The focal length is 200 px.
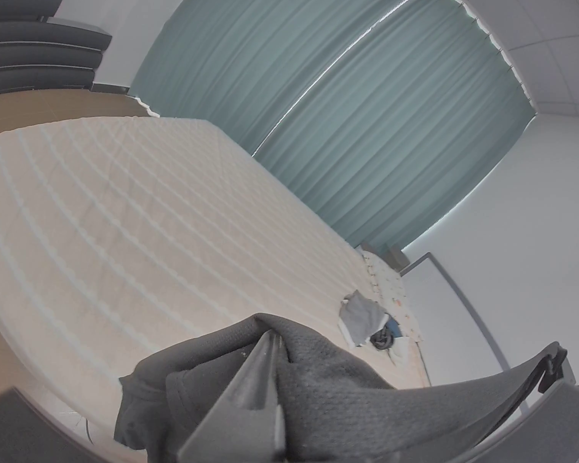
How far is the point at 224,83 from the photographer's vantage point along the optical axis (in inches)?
56.42

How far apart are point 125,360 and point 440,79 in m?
2.33

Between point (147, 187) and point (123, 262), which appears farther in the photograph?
point (147, 187)

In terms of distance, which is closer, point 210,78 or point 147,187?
point 147,187

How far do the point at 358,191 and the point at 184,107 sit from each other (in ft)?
5.97

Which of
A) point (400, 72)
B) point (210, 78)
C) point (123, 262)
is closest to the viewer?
point (123, 262)

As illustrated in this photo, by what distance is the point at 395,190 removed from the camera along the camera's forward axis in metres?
1.65

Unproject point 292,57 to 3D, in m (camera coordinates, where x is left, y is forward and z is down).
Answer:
(-0.027, 1.282, -1.408)

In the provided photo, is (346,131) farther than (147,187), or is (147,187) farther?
(346,131)

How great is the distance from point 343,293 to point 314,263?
0.20 meters

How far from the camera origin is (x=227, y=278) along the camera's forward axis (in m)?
0.49

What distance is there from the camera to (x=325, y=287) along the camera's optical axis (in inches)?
32.13

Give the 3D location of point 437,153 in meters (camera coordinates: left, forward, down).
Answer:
(-1.317, 1.436, -0.689)

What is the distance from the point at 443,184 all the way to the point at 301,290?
1776 mm

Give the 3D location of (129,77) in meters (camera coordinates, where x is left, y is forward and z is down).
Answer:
(1.707, 1.392, -1.645)

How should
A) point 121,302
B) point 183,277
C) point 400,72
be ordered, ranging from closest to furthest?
1. point 121,302
2. point 183,277
3. point 400,72

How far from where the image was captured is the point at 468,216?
137.6cm

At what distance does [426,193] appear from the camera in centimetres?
161.3

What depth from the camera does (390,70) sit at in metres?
1.21

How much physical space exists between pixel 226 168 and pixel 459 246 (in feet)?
5.79

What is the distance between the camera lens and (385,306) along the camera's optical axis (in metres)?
1.04

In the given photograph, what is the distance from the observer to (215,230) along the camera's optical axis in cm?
57.7

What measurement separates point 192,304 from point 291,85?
5.566ft
